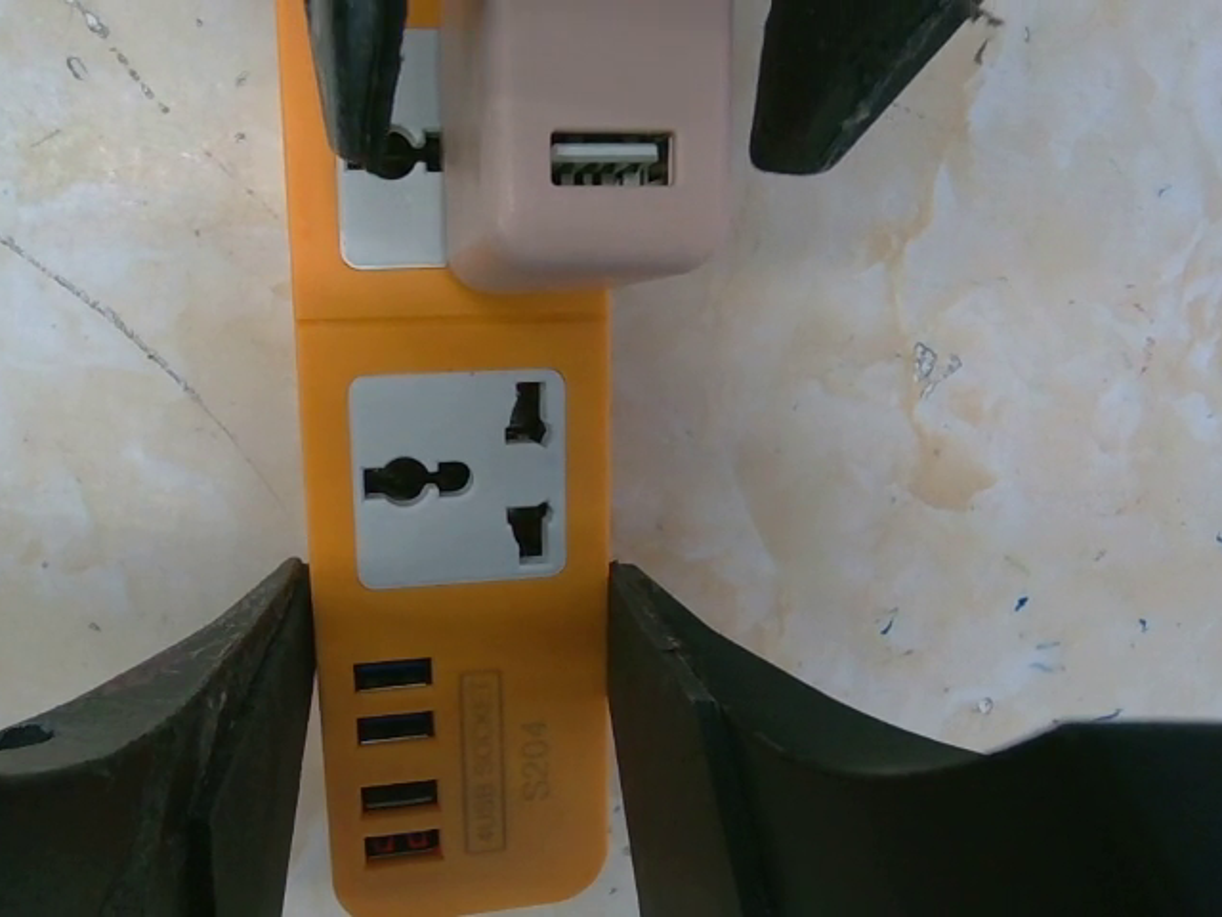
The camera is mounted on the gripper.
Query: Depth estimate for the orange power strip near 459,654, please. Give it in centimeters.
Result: 13.4
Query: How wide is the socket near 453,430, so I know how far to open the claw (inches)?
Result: 1.3
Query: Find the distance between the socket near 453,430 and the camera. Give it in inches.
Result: 5.0
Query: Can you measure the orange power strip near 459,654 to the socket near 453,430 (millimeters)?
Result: 37
